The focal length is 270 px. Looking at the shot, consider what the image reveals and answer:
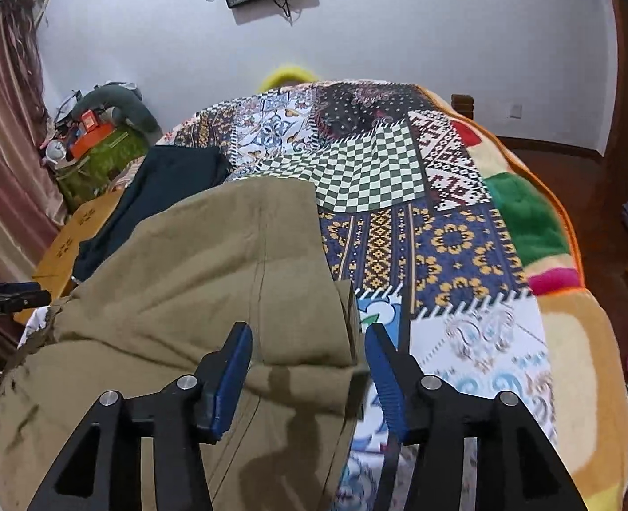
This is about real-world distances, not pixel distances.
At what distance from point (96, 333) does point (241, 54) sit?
144.3 cm

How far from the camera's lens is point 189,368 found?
17.2cm

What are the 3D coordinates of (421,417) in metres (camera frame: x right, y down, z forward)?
(0.030, 0.045, 0.063)

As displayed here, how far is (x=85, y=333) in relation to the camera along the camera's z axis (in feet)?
0.597

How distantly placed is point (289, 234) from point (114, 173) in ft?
3.987

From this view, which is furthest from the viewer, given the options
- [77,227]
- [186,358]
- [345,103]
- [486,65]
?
[486,65]

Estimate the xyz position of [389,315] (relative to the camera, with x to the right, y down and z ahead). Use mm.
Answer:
(62, 48, 215)

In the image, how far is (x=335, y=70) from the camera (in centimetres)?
115.3

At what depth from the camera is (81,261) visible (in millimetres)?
364

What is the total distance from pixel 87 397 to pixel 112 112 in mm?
1680

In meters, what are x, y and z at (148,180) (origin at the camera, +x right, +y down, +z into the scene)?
(-0.326, -0.152, 0.461)

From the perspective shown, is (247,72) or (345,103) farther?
(247,72)

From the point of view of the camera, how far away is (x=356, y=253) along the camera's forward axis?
28.7cm

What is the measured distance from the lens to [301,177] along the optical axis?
1.244 feet

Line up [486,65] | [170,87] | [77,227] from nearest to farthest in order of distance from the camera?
[77,227] < [486,65] < [170,87]

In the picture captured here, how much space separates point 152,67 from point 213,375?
5.796 ft

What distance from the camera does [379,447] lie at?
14.0 cm

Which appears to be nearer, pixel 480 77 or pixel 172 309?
pixel 172 309

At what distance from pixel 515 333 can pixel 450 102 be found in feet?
4.885

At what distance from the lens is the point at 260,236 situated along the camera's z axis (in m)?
0.277

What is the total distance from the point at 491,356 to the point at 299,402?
0.128 metres

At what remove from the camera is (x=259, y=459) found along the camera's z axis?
0.131m

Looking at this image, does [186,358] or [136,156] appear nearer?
[186,358]
